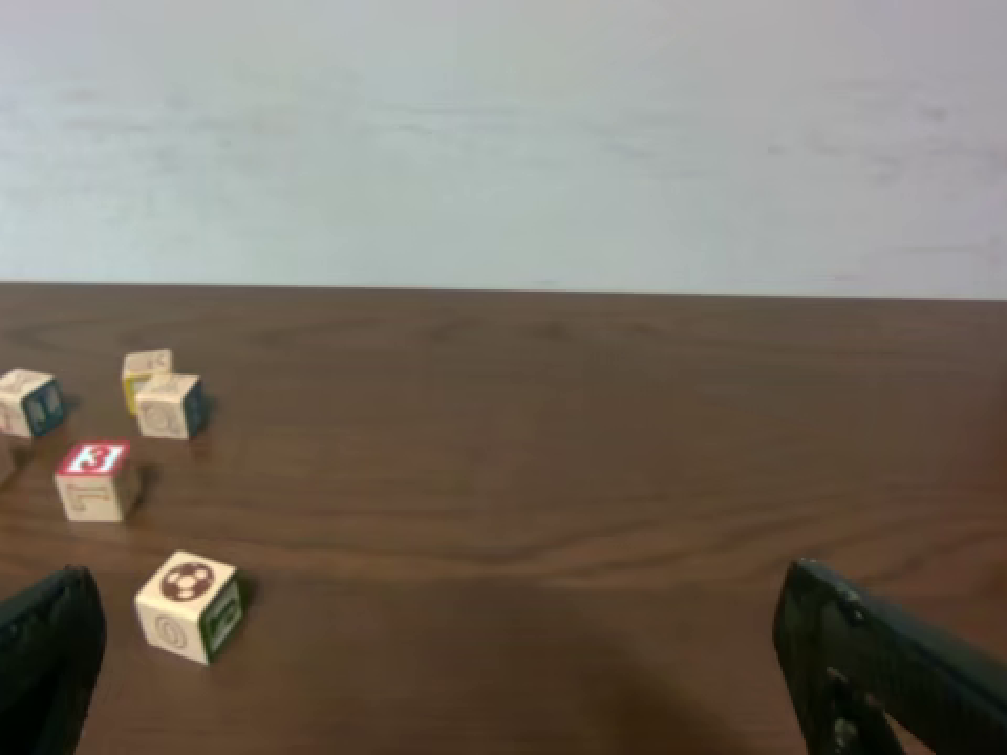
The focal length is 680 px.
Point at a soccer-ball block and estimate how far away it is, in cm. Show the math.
Location: (187, 605)
Opposite edges: (141, 589), (237, 621)
Apparent size = √((237 − 141)² + (621 − 589)²) = 101 px
True size ≈ 4.2 cm
Distance from the camera = focal length × true size / apparent size = 680 × 4.2 / 101 = 28.3 cm
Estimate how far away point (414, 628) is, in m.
0.30
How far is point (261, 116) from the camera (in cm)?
53.6
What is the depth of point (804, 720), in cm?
8.9
